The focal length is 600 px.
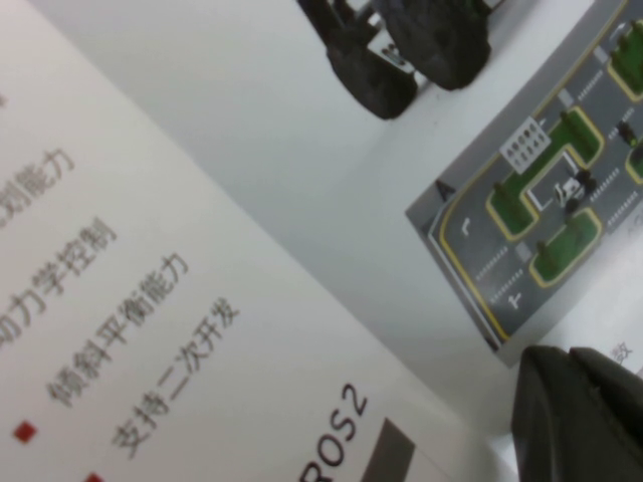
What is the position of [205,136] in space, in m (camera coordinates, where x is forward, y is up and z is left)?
(0.113, 0.021, 0.021)

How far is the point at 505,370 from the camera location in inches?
5.40

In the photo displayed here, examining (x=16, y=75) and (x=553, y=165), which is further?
(x=553, y=165)

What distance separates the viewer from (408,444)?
0.12 metres

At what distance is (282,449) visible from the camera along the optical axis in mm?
112

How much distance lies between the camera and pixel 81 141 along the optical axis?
10.3cm

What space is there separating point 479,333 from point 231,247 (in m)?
0.06

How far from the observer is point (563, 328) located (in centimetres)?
14.3

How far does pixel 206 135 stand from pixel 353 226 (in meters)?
0.03

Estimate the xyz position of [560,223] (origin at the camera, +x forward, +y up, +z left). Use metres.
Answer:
(0.142, 0.006, -0.056)

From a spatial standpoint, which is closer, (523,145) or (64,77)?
(64,77)

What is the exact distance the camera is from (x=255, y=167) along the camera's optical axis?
11.6 cm

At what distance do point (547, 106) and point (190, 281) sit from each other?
0.09 metres

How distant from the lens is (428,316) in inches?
5.12

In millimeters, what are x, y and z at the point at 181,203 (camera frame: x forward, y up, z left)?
(110, 8, 25)

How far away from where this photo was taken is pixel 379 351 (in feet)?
0.41

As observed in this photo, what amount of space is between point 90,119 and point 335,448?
7.4cm

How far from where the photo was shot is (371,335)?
124 mm

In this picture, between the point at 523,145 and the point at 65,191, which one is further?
the point at 523,145

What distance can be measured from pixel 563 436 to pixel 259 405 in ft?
0.17
